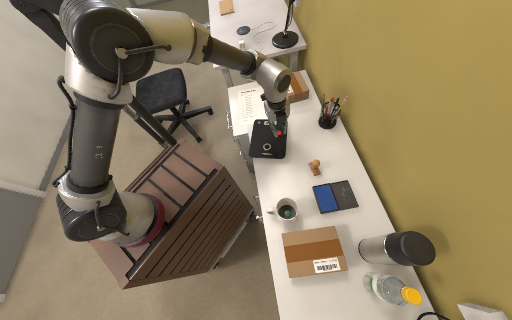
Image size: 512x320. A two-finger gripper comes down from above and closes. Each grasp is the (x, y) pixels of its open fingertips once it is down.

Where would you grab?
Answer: [[405, 281], [406, 307]]

